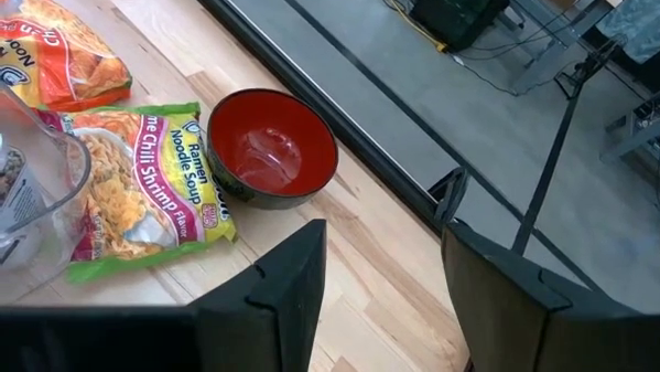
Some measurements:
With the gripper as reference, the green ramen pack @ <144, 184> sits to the left.
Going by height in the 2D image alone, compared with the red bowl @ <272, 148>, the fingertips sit lower.
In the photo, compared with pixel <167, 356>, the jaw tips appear higher.
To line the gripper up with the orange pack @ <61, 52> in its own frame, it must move 47 mm up.
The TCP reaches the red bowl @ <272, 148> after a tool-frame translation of 86 mm left, 39 mm down and 229 mm forward.
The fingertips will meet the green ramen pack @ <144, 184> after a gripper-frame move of 167 mm left, 46 mm down and 153 mm forward.
